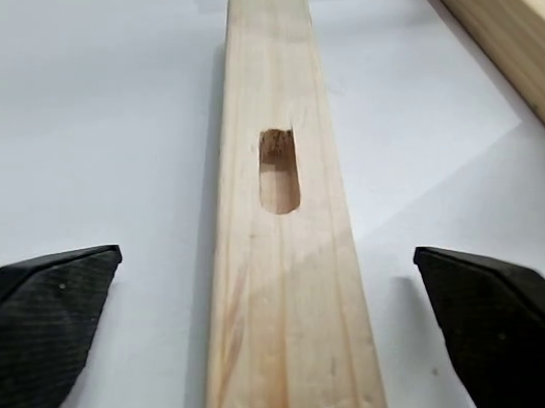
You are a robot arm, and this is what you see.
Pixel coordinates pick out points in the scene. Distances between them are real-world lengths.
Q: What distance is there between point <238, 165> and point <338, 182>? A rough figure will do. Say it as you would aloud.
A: Three centimetres.
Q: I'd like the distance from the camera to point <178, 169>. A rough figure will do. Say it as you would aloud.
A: Thirteen centimetres.
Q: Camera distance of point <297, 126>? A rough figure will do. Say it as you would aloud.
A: Ten centimetres.
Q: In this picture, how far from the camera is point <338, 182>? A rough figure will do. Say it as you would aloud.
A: Nine centimetres.
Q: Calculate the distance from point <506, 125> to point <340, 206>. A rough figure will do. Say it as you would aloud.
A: Eleven centimetres.
